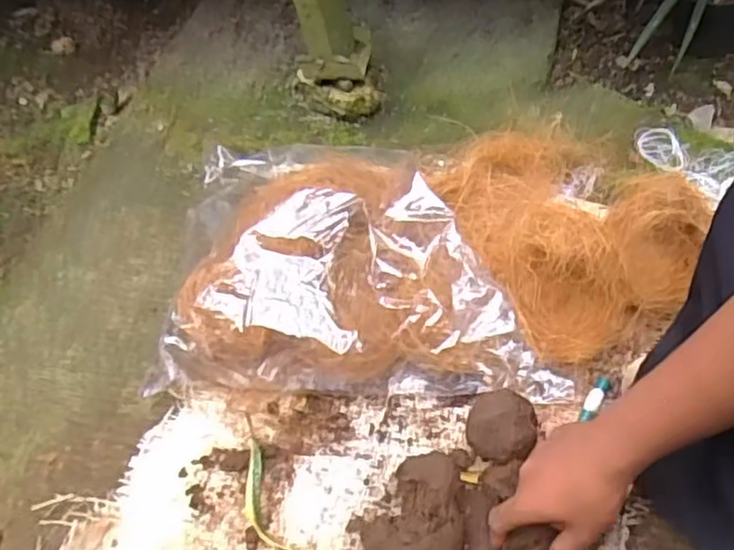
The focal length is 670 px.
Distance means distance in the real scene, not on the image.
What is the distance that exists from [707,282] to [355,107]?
55.7cm

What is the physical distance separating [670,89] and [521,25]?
9.66 inches

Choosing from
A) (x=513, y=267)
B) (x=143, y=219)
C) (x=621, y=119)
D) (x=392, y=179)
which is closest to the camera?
(x=513, y=267)

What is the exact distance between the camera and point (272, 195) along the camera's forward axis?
30.44 inches

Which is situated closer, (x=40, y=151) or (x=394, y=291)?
(x=394, y=291)

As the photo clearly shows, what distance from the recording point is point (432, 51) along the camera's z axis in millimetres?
1020

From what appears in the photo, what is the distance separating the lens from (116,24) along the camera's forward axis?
126.6 centimetres

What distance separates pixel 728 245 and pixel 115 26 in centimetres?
110.2

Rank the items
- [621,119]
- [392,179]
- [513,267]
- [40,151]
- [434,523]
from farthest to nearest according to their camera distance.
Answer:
[40,151] → [621,119] → [392,179] → [513,267] → [434,523]

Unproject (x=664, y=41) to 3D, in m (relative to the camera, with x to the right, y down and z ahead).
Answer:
(0.441, -0.347, 0.922)

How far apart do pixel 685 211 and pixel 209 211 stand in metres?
0.540

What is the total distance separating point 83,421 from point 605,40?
33.81 inches

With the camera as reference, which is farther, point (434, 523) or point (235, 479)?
point (235, 479)

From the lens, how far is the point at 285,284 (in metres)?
0.707

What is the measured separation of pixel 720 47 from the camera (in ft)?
2.999

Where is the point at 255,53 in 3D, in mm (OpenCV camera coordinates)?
(-160, -346, 1098)

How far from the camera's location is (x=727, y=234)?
1.757 ft

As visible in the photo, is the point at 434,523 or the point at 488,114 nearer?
the point at 434,523

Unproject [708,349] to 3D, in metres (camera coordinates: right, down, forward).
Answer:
(0.215, 0.047, 0.390)

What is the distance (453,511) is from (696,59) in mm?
745

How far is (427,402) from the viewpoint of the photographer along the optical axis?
0.708 metres

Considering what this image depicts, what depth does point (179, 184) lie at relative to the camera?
0.983 meters

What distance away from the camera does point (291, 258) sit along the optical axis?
708 millimetres
